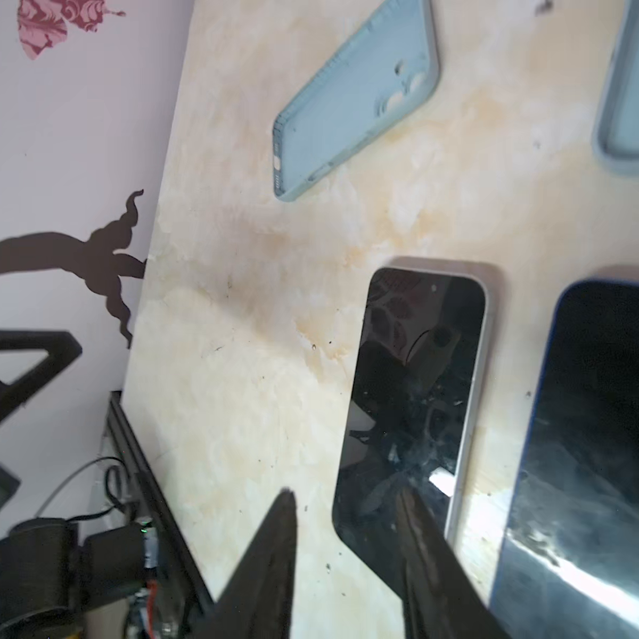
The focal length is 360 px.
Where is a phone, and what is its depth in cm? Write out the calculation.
Location: (414, 398)
Edge pixels: (383, 580), (435, 272)
Span in the image = √((435 − 383)² + (580 − 272)²) = 312 px
Actual span ≈ 14.6 cm
Depth = focal length × actual span ÷ span in the image = 360 × 14.6 ÷ 312 = 16.8 cm
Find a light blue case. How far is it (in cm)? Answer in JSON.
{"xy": [375, 81], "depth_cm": 22.8}
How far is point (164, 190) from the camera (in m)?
0.534
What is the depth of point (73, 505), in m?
0.638
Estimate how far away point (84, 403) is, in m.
0.616
